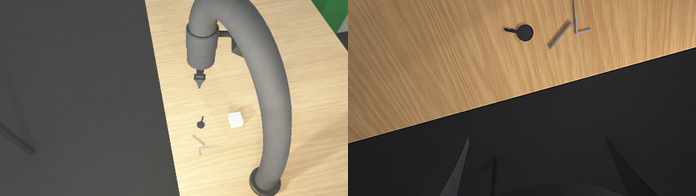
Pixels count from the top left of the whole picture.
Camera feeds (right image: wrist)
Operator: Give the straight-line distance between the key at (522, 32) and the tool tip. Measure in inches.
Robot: around 10.5 in
